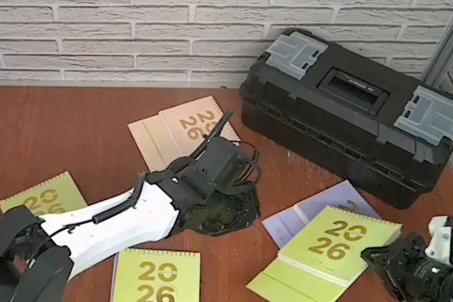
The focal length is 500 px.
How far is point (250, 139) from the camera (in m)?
1.130
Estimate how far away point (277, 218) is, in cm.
100.4
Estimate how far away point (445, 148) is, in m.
0.900
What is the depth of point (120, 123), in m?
1.162
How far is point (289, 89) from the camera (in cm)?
100.5
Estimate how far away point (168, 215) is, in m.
0.615
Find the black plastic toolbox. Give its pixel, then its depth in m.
(383, 132), 0.928 m
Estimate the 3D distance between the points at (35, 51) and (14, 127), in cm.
19.3
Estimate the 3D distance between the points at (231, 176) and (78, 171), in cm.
44.0
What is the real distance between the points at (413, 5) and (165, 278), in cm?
80.4
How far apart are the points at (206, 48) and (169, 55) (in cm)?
9.2
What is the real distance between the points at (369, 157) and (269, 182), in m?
0.210
